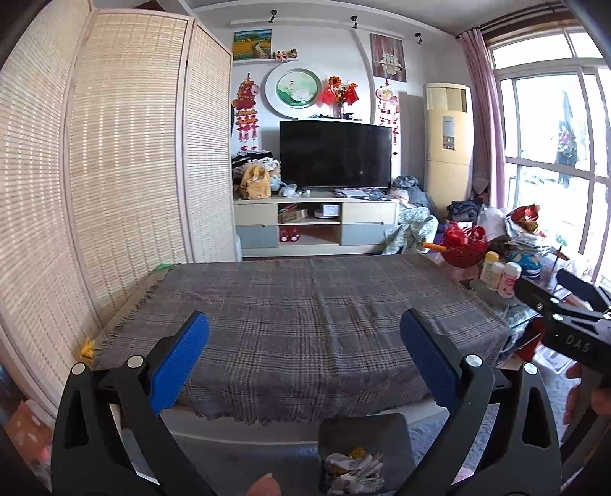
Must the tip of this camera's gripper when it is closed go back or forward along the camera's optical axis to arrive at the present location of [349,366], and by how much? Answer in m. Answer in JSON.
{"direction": "forward", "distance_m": 0.248}

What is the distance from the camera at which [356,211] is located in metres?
1.81

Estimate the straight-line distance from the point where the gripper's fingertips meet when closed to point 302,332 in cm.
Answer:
37.2

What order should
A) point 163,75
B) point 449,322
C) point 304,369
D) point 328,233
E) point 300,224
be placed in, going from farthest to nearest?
1. point 328,233
2. point 300,224
3. point 163,75
4. point 449,322
5. point 304,369

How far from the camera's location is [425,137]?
191.6 cm

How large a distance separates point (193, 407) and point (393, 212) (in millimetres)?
1874

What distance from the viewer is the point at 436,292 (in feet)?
1.97

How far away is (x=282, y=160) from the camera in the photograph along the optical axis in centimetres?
200.7

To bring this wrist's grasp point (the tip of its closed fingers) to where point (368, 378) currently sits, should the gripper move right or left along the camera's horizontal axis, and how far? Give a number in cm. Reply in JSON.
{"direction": "right", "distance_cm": 11.1}

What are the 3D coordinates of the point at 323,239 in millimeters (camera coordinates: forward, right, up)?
(1977, 149, 52)

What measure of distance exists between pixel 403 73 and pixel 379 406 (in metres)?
2.82

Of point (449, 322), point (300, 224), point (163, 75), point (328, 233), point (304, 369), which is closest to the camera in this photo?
point (304, 369)

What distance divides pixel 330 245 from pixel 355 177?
726 millimetres

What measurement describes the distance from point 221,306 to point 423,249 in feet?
5.20

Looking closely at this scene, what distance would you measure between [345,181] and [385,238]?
25.75 inches

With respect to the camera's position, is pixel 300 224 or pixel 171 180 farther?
pixel 300 224

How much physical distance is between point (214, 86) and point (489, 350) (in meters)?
1.48

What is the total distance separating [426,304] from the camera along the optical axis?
548 mm

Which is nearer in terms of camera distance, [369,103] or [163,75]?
[163,75]

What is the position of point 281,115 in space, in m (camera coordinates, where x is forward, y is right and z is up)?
(2.007, -0.236, 1.249)

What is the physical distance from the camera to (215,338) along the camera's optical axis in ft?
1.45

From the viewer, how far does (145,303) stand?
0.53m

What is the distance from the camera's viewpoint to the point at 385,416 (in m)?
0.39

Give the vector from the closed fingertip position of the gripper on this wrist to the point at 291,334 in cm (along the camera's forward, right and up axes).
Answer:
(33.7, -3.0, -14.9)

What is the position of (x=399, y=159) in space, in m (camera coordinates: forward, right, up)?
(2.213, 0.981, 0.909)

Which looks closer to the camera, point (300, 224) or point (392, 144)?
point (300, 224)

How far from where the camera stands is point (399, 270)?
2.439ft
